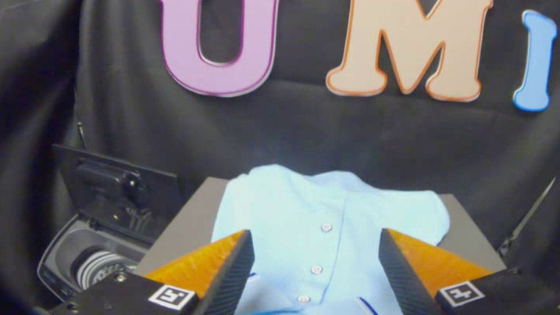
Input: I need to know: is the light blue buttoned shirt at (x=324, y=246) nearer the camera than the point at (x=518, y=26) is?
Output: yes
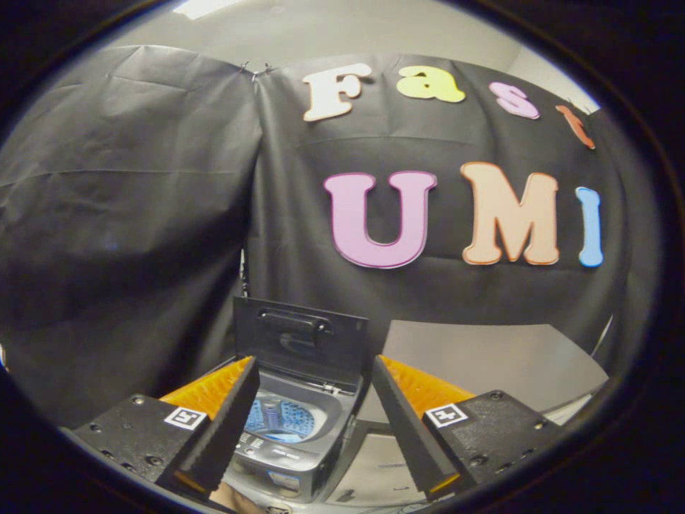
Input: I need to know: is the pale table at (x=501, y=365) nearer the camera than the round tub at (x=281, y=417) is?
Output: yes
